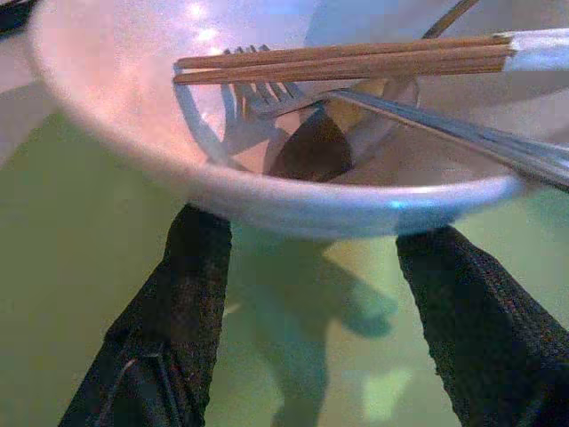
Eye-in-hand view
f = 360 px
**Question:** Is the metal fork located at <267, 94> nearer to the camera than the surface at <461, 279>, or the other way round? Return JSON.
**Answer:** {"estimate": "surface at <461, 279>"}

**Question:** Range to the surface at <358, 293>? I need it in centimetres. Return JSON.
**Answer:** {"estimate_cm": 12.1}

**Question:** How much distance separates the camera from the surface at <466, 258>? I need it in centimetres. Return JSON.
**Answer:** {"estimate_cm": 7.3}

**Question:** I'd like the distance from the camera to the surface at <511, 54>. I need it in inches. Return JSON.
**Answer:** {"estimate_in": 2.5}

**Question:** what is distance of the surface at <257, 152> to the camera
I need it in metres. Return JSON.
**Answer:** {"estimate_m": 0.131}

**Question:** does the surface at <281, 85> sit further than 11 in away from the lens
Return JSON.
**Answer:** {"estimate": false}

